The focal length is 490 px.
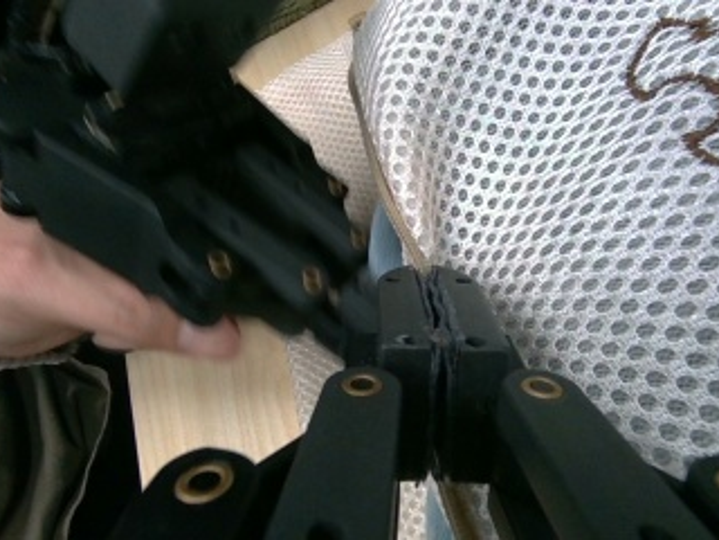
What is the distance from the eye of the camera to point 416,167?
0.143 meters

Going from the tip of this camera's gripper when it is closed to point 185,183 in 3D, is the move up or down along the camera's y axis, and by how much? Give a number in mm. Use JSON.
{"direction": "up", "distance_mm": 30}

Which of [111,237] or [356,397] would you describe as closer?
[356,397]

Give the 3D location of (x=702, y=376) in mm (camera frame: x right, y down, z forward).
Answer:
(63, 20, 87)

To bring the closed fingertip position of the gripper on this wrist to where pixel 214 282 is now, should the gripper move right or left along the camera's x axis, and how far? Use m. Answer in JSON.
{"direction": "left", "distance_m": 0.048}

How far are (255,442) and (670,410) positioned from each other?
150mm

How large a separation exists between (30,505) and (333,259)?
278mm

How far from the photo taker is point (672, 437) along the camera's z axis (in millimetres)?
89

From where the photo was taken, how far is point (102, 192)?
0.390 ft

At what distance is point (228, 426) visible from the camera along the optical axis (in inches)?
7.90

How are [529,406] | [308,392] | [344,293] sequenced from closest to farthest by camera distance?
[529,406], [344,293], [308,392]

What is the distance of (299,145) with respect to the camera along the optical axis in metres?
0.165

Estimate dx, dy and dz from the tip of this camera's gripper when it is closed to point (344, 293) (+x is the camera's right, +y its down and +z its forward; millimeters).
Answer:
(-16, 0, 29)

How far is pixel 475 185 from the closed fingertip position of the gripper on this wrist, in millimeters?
49

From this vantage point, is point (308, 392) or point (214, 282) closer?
point (214, 282)

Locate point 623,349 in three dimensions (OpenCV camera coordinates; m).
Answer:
(0.052, 0.016, 0.095)

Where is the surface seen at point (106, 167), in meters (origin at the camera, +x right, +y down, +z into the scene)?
(-0.061, -0.025, 0.120)

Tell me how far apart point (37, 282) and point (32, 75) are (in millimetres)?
56

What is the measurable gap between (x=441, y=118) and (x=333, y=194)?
0.137 feet

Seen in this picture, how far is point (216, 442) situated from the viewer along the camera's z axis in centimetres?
20.0

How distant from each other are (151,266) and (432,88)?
9.7 cm

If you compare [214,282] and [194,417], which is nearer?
[214,282]

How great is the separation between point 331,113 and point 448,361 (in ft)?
0.561

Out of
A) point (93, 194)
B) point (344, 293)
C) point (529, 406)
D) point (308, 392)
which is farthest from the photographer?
point (308, 392)

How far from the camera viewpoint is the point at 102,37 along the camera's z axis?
114 millimetres

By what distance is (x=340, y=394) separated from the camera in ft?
0.234

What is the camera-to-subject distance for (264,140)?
162 mm
